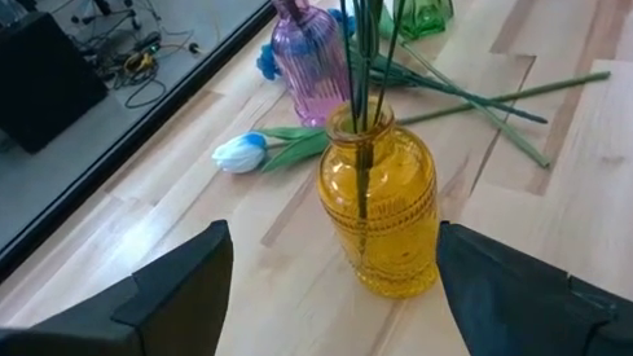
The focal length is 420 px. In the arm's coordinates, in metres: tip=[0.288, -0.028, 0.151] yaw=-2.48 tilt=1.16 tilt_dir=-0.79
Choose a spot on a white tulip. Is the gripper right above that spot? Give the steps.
White tulip: at (240, 153)
Going straight down, the gripper lands: below the picture
Offset right in the picture ~ -0.106 m
Offset up in the picture ~ 0.213 m
Picture right, in the arm's axes = (cos(yaw), sin(yaw)) = (cos(-2.48), sin(-2.48)) = (-0.789, -0.614)
Picture up, in the arm's axes = (-sin(yaw), cos(yaw)) = (0.614, -0.789)
Move = offset right * picture right + offset up * picture up = -0.106 * (-0.789, -0.614) + 0.213 * (0.614, -0.789) = (0.214, -0.103) m
New position = tip + move = (0.288, -0.028) + (0.214, -0.103) = (0.502, -0.131) m
Length of the move = sqrt(0.214**2 + (-0.103)**2) = 0.237 m
Lined up (within 0.02 m)? 0.237 >= 0.02, so no
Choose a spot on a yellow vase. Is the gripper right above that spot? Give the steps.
Yellow vase: at (379, 210)
Going straight down, the gripper lands: below the picture
Offset right in the picture ~ 0.009 m
Offset up in the picture ~ 0.069 m
Picture right, in the arm's axes = (cos(yaw), sin(yaw)) = (cos(-2.48), sin(-2.48)) = (-0.789, -0.614)
Picture up, in the arm's axes = (-sin(yaw), cos(yaw)) = (0.614, -0.789)
Move = offset right * picture right + offset up * picture up = 0.009 * (-0.789, -0.614) + 0.069 * (0.614, -0.789) = (0.035, -0.060) m
New position = tip + move = (0.288, -0.028) + (0.035, -0.060) = (0.323, -0.088) m
Length of the move = sqrt(0.035**2 + (-0.060)**2) = 0.069 m
Lined up (within 0.02 m)? 0.069 >= 0.02, so no
